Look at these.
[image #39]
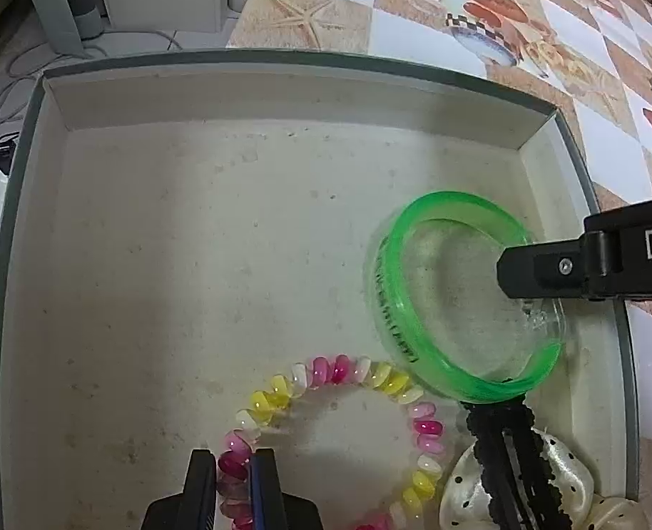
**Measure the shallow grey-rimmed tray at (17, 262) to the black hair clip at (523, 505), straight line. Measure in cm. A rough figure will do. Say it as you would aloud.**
Seventeen centimetres.

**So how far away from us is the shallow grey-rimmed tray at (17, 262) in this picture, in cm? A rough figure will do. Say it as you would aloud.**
Eleven centimetres.

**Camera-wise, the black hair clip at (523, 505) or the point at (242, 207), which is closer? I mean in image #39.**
The black hair clip at (523, 505).

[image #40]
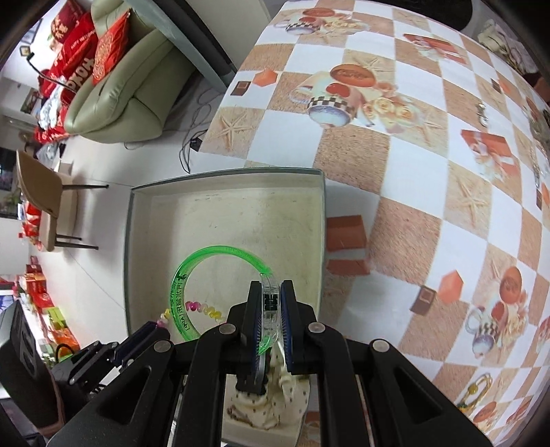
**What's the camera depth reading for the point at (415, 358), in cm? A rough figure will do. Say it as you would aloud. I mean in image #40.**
Fourteen centimetres.

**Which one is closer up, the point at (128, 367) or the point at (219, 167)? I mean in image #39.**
The point at (128, 367).

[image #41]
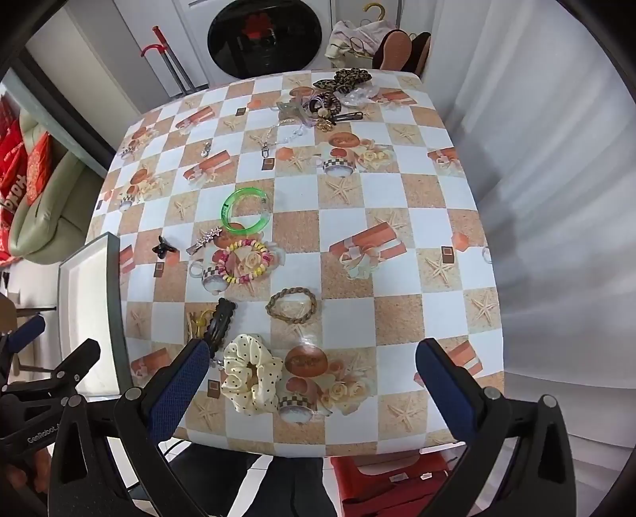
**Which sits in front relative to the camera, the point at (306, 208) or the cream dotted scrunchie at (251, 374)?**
The cream dotted scrunchie at (251, 374).

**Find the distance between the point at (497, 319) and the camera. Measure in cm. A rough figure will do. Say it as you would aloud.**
Twenty-eight centimetres.

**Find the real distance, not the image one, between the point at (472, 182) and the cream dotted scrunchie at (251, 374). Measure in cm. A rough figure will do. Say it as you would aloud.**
Seventy centimetres.

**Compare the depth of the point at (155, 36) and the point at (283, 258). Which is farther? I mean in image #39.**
The point at (155, 36).

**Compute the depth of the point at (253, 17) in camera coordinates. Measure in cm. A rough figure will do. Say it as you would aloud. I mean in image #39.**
Twenty centimetres.

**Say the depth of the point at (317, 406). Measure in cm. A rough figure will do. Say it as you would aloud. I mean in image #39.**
Thirteen centimetres.

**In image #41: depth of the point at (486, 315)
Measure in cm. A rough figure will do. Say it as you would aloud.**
Twenty-eight centimetres.

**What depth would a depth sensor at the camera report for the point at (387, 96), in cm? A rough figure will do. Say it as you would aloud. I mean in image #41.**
Forty centimetres.

